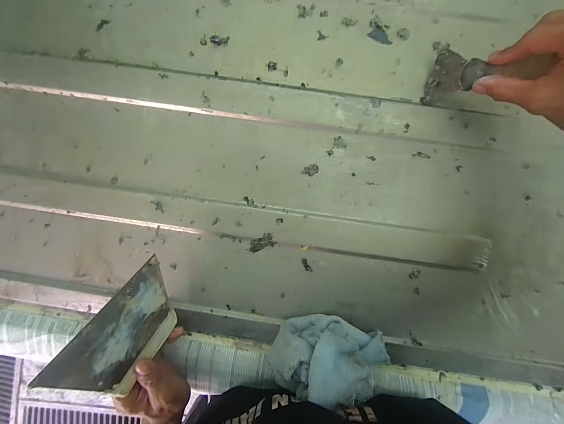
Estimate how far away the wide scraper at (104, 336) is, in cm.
28.4
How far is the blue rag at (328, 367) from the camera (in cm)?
31.7
